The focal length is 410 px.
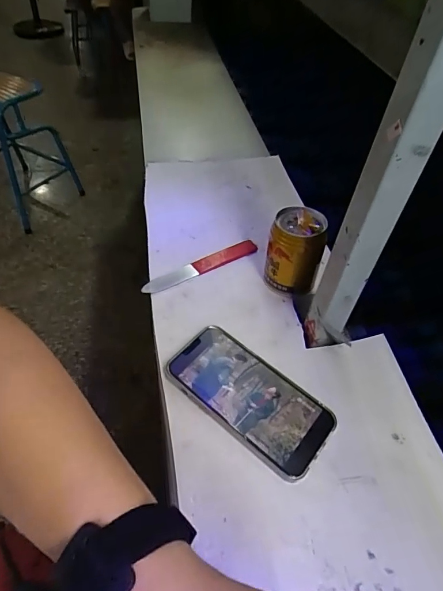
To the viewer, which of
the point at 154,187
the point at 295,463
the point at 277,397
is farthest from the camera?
the point at 154,187

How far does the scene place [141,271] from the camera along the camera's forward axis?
1415 millimetres

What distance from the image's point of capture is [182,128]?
1.401m

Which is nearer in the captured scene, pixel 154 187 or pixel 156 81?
pixel 154 187

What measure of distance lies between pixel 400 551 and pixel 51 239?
1.509m

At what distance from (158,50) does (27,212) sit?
2.814 ft

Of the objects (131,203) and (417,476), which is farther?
(131,203)

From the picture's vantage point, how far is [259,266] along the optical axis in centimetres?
53.5

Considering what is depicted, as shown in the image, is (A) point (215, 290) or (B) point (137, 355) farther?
(B) point (137, 355)

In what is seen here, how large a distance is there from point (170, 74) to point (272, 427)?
108.3 cm

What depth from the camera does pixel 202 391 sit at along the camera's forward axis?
0.406 metres

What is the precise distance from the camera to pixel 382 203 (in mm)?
319

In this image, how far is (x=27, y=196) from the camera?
62.78 inches

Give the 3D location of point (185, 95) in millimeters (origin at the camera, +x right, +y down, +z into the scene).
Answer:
(-112, -623, 1225)

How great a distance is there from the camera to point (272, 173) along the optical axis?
2.178 feet

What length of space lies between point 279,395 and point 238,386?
1.63 inches

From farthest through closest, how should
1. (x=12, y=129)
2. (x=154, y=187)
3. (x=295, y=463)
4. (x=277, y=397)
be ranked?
(x=12, y=129), (x=154, y=187), (x=277, y=397), (x=295, y=463)

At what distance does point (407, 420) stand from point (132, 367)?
966 mm

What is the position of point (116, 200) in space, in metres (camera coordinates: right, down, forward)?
(-0.437, -0.394, 1.650)

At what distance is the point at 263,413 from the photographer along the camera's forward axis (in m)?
0.399

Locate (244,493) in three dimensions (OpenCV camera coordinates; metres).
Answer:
(0.018, 0.166, 0.358)

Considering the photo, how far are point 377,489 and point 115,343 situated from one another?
1020mm

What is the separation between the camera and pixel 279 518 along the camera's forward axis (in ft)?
1.142
